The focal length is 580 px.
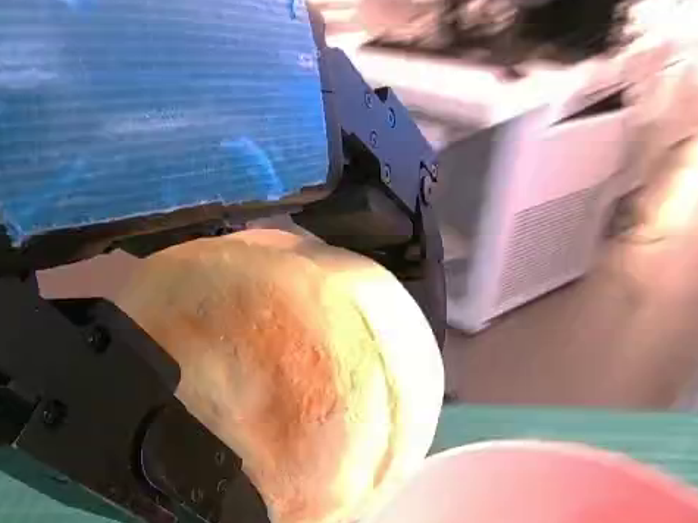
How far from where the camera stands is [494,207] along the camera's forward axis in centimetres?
145.4

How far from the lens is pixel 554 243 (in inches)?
69.21

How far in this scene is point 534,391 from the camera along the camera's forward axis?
1.48 metres

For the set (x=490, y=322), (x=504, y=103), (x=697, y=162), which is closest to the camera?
(x=504, y=103)

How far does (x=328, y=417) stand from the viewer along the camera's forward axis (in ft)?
0.36

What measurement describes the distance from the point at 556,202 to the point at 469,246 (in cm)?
32.3

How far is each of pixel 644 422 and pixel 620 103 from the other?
5.342ft

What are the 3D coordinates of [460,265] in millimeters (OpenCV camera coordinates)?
(297, 11, 1561)

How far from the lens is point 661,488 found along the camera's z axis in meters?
0.28

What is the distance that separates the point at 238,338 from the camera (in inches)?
4.57

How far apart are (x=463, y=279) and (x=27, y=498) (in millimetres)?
1352

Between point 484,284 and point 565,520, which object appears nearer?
point 565,520

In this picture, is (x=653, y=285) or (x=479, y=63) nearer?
(x=479, y=63)

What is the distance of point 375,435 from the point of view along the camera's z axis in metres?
0.11

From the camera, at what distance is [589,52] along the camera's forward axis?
5.460 feet

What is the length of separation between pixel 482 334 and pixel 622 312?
52.2cm

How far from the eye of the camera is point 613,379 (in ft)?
5.09

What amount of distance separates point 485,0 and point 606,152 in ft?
1.87

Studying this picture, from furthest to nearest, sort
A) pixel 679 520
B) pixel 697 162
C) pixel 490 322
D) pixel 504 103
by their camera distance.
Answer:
pixel 697 162 > pixel 490 322 > pixel 504 103 > pixel 679 520

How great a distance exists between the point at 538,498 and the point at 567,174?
1484 millimetres

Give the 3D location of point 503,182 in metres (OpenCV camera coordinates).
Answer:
(0.371, -0.189, 1.418)

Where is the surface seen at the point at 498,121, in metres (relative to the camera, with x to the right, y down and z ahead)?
(0.323, -0.303, 1.273)

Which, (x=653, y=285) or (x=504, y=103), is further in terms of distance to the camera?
(x=653, y=285)
